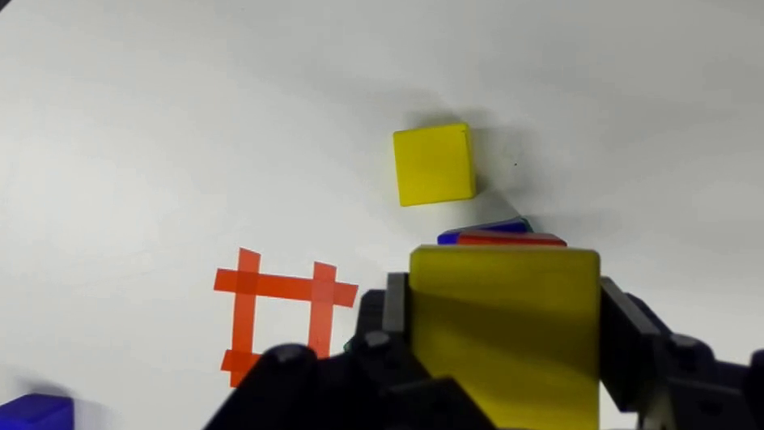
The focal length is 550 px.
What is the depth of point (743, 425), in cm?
8.9
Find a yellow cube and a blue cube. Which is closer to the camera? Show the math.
Yellow cube: pixel (432, 149), depth ≈ 35.8 cm
Blue cube: pixel (26, 428), depth ≈ 43.7 cm
Comparison: 35.8 < 43.7
Closer to the camera: yellow cube
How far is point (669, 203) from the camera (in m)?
0.380
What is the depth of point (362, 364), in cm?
11.5
